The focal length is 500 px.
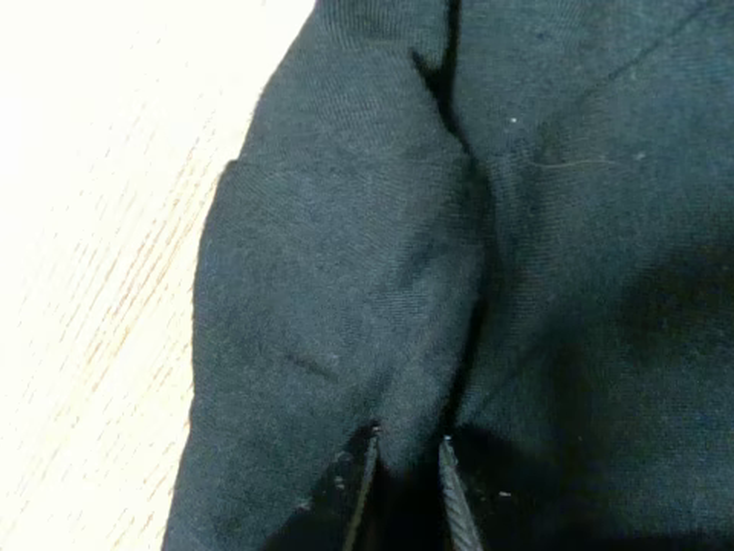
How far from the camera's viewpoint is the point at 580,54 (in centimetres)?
8.9

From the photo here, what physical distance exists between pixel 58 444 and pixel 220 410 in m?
0.086

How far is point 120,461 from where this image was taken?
15.4 centimetres

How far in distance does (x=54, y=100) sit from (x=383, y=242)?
0.124 metres

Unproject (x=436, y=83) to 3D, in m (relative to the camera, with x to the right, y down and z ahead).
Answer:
(0.015, -0.040, 0.102)

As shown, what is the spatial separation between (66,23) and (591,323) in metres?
0.168

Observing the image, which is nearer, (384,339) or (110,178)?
(384,339)

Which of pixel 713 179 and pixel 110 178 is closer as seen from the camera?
pixel 713 179

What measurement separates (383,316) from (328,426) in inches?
1.03

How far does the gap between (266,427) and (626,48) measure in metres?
0.103

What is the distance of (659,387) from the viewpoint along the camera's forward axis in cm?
8.2

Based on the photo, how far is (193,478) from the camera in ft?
0.384

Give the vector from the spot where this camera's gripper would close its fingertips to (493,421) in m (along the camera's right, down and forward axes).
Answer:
(0.018, -0.004, 0.005)

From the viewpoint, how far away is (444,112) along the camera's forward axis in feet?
0.337

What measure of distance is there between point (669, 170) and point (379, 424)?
72 millimetres

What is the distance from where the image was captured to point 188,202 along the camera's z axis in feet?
0.444

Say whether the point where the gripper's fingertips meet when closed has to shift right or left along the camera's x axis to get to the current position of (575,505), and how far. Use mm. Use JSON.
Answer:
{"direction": "right", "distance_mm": 31}

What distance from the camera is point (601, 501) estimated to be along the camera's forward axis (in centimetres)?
8.8

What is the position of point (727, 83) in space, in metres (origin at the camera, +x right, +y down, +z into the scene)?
(0.060, -0.032, 0.077)

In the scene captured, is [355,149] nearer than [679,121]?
No

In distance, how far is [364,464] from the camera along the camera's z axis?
7.6 centimetres

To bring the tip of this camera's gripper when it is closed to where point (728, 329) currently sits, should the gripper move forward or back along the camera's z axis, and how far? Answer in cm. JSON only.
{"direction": "back", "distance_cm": 1.7}

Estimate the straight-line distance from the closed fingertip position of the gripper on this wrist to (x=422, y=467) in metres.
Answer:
0.004

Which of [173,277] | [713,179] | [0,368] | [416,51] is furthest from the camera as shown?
[0,368]

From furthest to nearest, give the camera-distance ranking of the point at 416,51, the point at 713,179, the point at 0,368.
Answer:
the point at 0,368
the point at 416,51
the point at 713,179

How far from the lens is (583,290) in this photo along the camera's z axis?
90 millimetres

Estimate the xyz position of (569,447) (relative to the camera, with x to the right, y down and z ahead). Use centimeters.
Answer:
(3.9, 3.3, 9.1)
